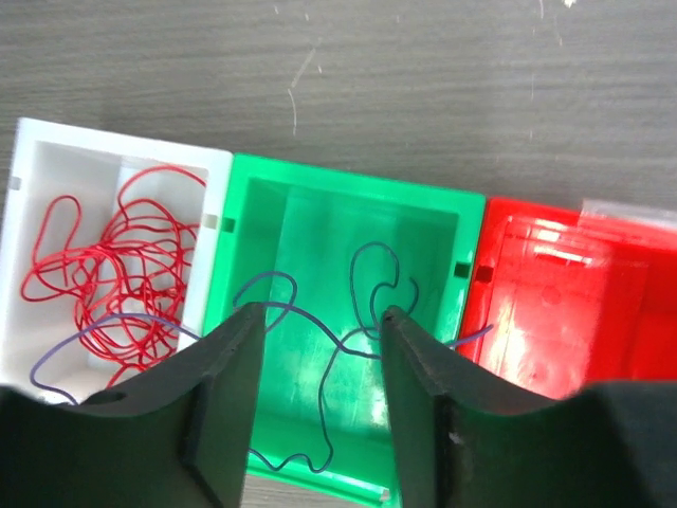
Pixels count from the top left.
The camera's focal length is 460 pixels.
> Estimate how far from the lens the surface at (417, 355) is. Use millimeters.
98 mm from the camera.
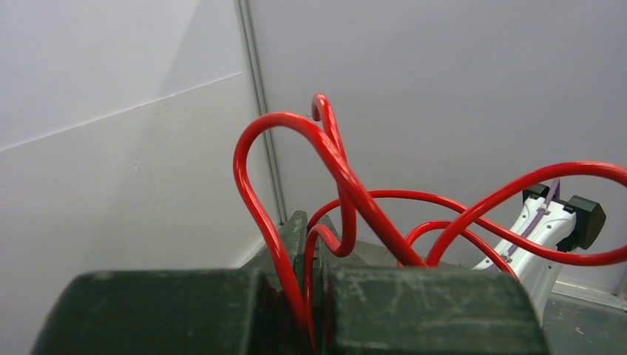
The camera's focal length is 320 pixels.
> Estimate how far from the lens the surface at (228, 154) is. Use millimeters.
957 mm from the camera.
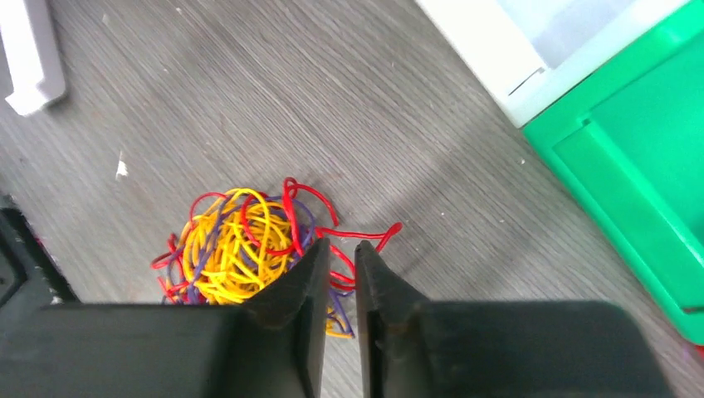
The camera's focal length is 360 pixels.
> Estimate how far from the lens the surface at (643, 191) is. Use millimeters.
147 mm from the camera.
